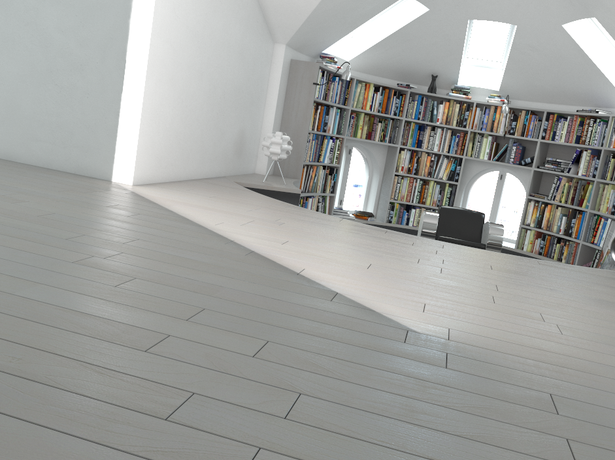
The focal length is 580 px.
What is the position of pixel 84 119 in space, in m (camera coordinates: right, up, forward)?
(-1.61, 0.80, 4.19)

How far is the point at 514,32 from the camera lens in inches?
282

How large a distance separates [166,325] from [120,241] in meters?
0.99

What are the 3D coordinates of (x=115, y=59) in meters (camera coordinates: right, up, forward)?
(-1.35, 1.20, 4.07)

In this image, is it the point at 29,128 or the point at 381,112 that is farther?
the point at 381,112

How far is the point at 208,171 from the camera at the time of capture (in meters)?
5.39

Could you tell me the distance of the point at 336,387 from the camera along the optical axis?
1.42 meters

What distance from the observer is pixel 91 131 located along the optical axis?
4.19 meters

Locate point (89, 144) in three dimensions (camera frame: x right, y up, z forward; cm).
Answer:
(-158, 62, 420)

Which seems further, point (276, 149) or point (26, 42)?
point (276, 149)

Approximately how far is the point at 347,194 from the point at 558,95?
20.8 m

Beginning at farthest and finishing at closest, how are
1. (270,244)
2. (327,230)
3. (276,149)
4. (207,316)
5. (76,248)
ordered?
(276,149) → (327,230) → (270,244) → (76,248) → (207,316)

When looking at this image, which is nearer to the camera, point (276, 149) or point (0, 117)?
point (0, 117)

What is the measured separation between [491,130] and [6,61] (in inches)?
235

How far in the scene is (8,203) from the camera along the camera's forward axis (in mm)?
2879

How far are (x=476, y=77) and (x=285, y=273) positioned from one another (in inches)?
258

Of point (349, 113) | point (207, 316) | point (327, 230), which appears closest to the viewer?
point (207, 316)

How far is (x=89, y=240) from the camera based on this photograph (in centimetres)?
244

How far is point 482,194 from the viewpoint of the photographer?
101 feet

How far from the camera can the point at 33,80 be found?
4.25m

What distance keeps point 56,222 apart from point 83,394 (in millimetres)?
1641

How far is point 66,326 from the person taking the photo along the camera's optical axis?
153 centimetres

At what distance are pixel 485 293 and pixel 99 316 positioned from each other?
5.66ft
